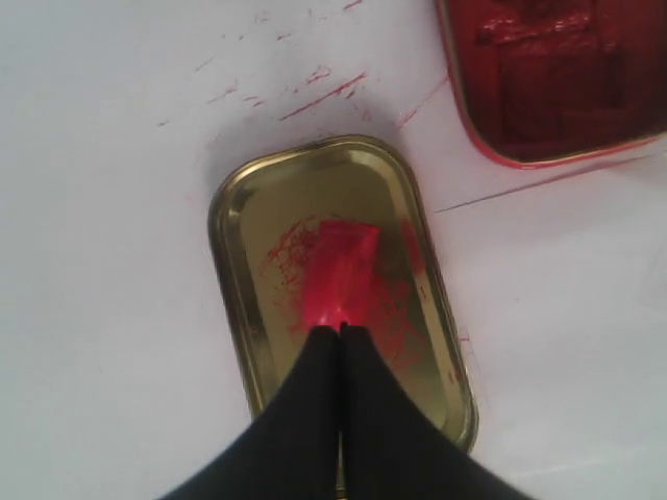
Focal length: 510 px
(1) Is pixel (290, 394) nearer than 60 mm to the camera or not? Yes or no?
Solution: no
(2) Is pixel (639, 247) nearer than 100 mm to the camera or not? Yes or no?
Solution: no
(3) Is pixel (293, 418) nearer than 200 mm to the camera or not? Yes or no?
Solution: yes
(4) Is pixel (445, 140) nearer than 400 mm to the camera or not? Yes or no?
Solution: yes
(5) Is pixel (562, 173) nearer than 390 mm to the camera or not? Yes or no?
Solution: yes
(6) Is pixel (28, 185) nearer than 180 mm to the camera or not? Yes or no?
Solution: no
